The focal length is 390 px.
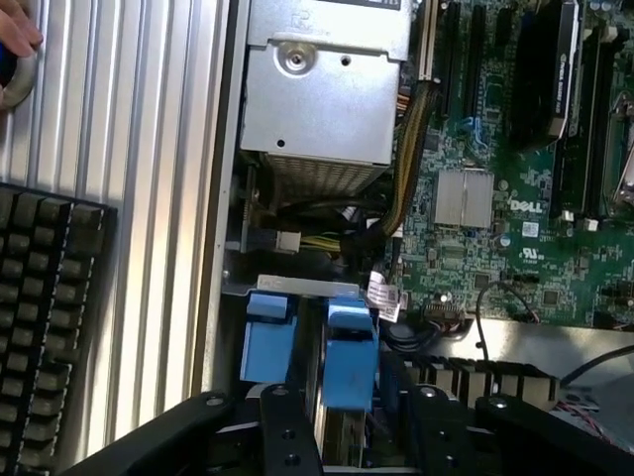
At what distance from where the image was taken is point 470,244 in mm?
311

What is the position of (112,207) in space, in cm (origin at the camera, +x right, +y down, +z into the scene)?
(-16.5, -2.8, 31.3)

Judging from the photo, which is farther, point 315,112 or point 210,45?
point 210,45

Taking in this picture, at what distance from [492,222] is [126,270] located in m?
0.304

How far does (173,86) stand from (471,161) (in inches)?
9.96

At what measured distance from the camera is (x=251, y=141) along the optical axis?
0.523 feet

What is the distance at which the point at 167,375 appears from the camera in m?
0.329

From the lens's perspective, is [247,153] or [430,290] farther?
[430,290]

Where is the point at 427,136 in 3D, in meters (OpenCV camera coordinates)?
(0.088, -0.084, 0.309)

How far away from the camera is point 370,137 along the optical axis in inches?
6.31

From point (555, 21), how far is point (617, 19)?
11.6 cm

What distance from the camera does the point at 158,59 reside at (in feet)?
1.068

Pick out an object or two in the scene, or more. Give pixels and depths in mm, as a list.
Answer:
- keyboard [44, 318]: 291 mm
- disk [353, 361]: 155 mm

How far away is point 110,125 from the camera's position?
12.76 inches

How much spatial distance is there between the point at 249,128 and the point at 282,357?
98 mm

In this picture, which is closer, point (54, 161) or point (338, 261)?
point (338, 261)

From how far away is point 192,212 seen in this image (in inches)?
12.92

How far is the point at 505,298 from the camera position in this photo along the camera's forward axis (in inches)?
12.32
